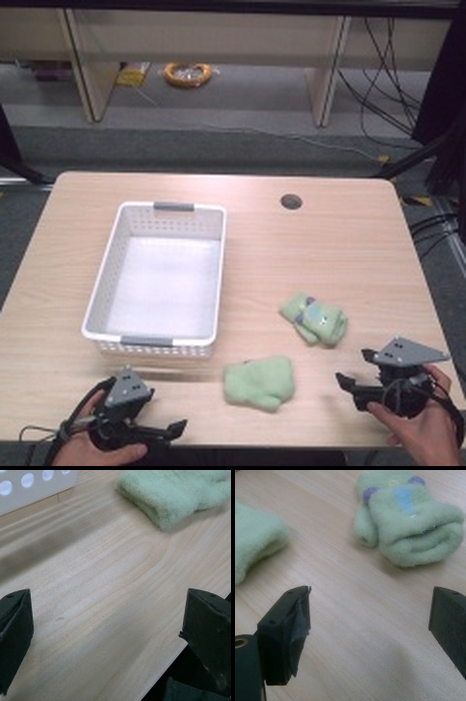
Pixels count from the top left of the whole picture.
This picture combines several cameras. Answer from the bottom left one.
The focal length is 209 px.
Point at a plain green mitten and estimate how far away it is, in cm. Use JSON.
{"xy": [177, 492], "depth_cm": 16.0}
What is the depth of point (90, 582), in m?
0.125
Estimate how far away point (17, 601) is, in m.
0.075
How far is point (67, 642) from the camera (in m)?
0.105
